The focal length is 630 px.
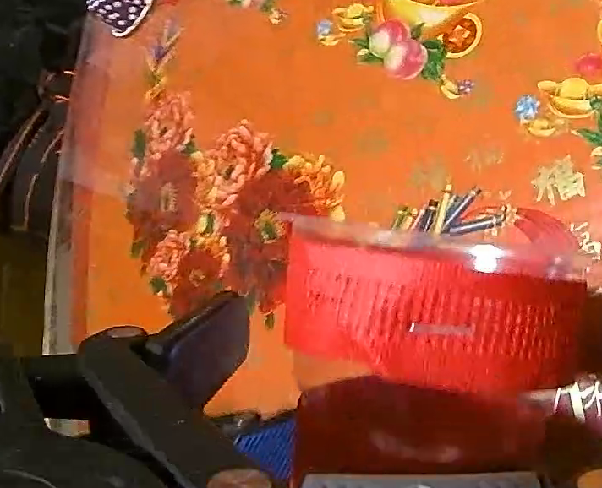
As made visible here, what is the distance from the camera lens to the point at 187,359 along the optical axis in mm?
115

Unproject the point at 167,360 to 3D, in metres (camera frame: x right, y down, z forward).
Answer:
(-0.024, 0.021, 0.109)

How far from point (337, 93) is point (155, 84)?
0.155 metres

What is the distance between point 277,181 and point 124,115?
0.163m

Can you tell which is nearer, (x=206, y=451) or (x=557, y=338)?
(x=206, y=451)

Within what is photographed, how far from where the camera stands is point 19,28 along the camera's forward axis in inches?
42.87

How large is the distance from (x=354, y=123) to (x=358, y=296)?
13.4 centimetres

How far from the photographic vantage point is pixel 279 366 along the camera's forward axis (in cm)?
24.0

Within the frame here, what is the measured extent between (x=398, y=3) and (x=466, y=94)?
0.059m

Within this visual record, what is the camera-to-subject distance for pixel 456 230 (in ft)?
0.653

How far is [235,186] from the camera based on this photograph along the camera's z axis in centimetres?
28.2

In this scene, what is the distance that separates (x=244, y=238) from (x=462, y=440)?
0.542ft

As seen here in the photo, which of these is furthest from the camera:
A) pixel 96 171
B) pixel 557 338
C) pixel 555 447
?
pixel 96 171

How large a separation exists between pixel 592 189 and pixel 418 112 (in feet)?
0.244

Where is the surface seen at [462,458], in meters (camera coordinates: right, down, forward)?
(0.031, 0.045, 0.121)

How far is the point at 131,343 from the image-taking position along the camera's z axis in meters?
0.105

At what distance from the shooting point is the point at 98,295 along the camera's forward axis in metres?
0.350

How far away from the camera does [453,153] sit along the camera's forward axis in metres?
0.206

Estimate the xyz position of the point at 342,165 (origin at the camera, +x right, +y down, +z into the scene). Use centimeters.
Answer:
(1.6, -3.0, 24.0)

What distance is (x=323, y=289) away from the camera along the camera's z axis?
12.5cm

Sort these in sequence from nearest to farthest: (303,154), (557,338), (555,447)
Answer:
(557,338), (555,447), (303,154)

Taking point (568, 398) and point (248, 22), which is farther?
point (248, 22)
